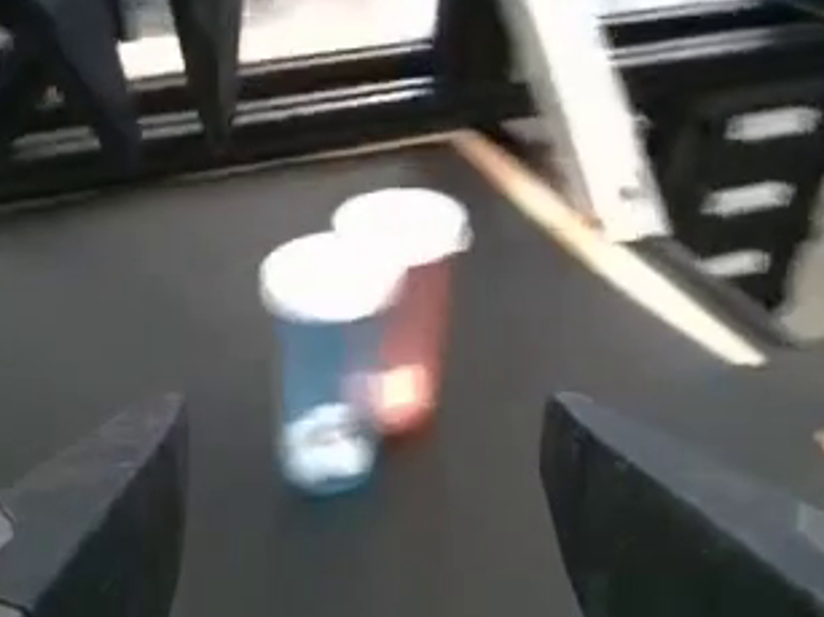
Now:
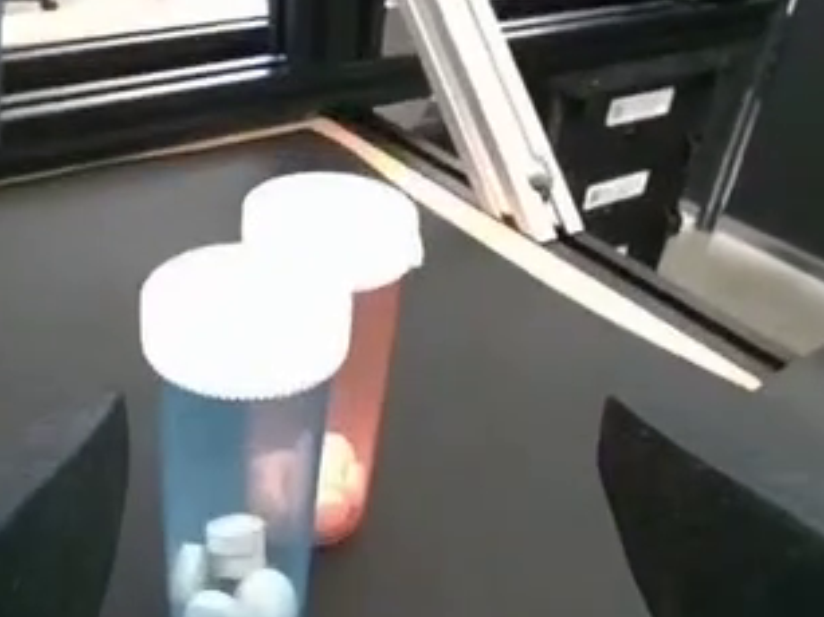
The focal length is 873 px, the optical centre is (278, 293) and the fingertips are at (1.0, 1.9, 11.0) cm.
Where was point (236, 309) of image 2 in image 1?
[325, 275]
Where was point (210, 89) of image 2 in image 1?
[382, 104]
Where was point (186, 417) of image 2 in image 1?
[299, 341]
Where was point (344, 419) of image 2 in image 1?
[407, 356]
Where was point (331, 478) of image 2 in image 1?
[396, 394]
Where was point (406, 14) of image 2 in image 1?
[520, 51]
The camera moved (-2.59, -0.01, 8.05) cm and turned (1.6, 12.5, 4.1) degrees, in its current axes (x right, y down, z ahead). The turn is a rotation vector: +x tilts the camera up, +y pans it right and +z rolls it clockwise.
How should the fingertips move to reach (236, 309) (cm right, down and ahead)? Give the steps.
In image 1: (325, 275)
Lens distortion: small
Without the rotation = (325, 275) rotated by (-1.6, -12.5, -4.1) degrees = (133, 303)
Shift in x = 133 - 236 = -103 px
Pixels from centre = 133 - 278 = -145 px
Depth = (focal length × move right - pixels from centre × move ahead) / shift = (873 × (-2.59) - (-145) × 8.05) / (-103) = (-2261.07 - (-1167.25)) / (-103) = -1093.82 / (-103) = 10.6 cm
Right of the camera = (x - centre x) × depth / focal length = (236 - 278) × 10.6 / 873 = -0.5 cm
Down from the camera = (y - centre y) × depth / focal length = (309 - 293) × 10.6 / 873 = 0.2 cm
Offset = (right, down, depth) - fingertips = (-0.5, 0.2, 10.6) - (1.0, 1.9, 11.0) = (-1.5, -1.7, -0.4) cm
Between the fingers? maybe
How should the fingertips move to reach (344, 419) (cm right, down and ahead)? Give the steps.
In image 1: (407, 356)
Lens distortion: small
Without the rotation = (407, 356) rotated by (-1.6, -12.5, -4.1) degrees = (221, 377)
Shift in x = 221 - 344 = -123 px
Pixels from centre = 221 - 278 = -57 px
Depth = (focal length × move right - pixels from centre × move ahead) / shift = (873 × (-2.59) - (-57) × 8.05) / (-123) = (-2261.07 - (-458.85)) / (-123) = -1802.22 / (-123) = 14.7 cm
Right of the camera = (x - centre x) × depth / focal length = (344 - 278) × 14.7 / 873 = 1.1 cm
Down from the camera = (y - centre y) × depth / focal length = (419 - 293) × 14.7 / 873 = 2.1 cm
Offset = (right, down, depth) - fingertips = (1.1, 2.1, 14.7) - (1.0, 1.9, 11.0) = (0.1, 0.2, 3.7) cm
Between the fingers? no
